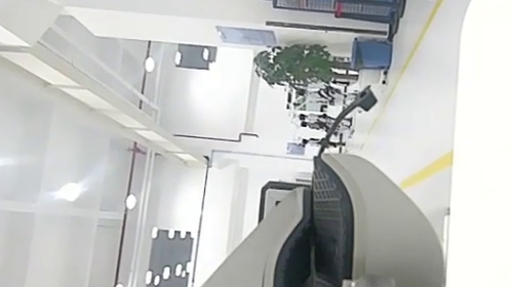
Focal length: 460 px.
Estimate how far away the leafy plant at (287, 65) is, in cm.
599.2
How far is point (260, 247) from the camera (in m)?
0.107
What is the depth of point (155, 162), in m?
8.382
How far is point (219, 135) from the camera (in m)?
8.084
